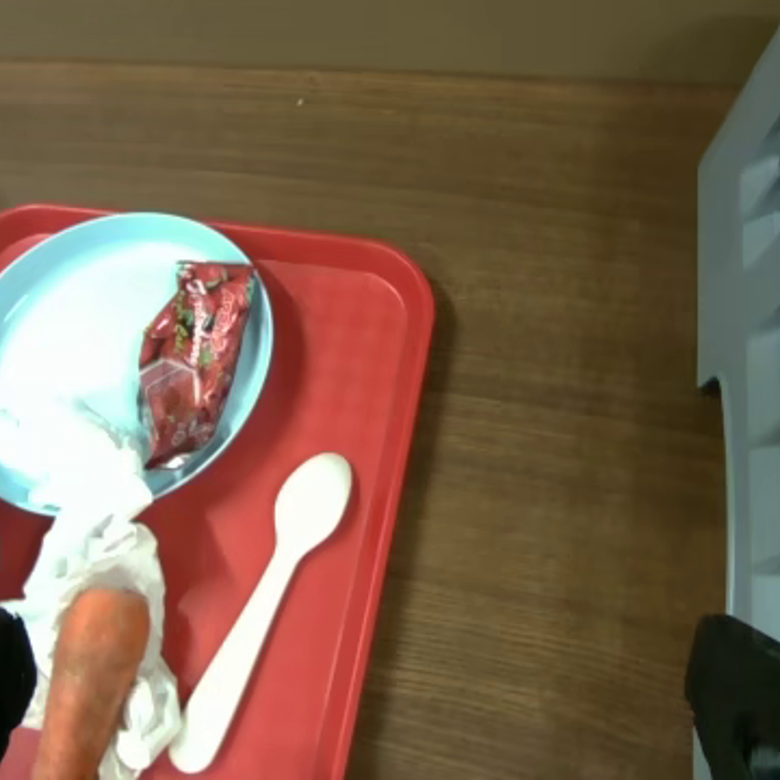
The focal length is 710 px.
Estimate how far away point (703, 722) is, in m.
0.091
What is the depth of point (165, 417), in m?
0.364
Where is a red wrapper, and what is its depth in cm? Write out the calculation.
Pixel: (191, 349)
Edges: (163, 466), (211, 263)
Apparent size = √((211 - 163)² + (466 - 263)²) = 209 px
True size ≈ 11.5 cm
Distance from the camera = focal length × true size / apparent size = 710 × 11.5 / 209 = 39.1 cm
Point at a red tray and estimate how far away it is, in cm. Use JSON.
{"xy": [349, 289], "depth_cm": 40.1}
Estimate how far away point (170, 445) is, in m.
0.358
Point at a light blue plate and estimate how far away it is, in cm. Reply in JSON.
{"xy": [50, 334], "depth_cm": 41.0}
